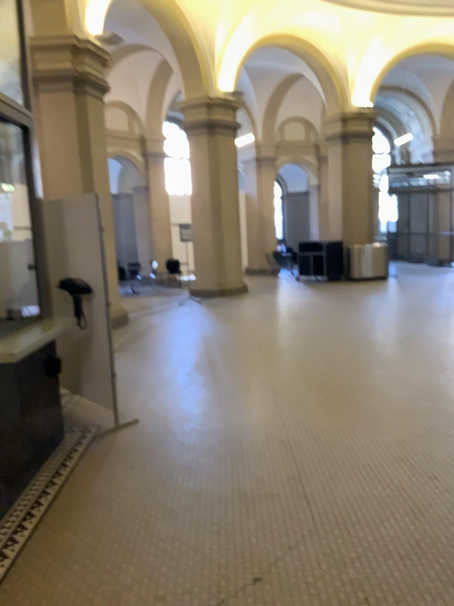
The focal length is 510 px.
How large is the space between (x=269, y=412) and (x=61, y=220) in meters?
2.48

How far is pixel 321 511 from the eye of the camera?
278 cm

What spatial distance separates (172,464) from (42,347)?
4.18 ft

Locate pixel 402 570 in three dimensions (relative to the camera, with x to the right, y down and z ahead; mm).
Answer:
(795, 1237, 2297)

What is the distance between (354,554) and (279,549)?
359 millimetres

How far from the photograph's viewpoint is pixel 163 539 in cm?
260

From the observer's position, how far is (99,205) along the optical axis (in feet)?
13.5

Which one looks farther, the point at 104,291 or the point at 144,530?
the point at 104,291

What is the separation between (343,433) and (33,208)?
10.3 feet

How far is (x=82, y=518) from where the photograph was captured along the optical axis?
9.30 feet

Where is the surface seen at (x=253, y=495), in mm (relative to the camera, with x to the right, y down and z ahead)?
(158, 1161, 2979)

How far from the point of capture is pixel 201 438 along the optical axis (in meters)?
3.83

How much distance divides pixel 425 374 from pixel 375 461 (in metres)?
1.97

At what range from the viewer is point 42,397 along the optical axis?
12.1 ft

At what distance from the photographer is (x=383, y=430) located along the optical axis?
12.4ft

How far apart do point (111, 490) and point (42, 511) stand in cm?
40

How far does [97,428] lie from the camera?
13.5ft

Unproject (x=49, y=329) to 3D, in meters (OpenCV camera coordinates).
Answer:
(-1.30, 0.24, 3.76)

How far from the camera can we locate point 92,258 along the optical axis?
412 centimetres
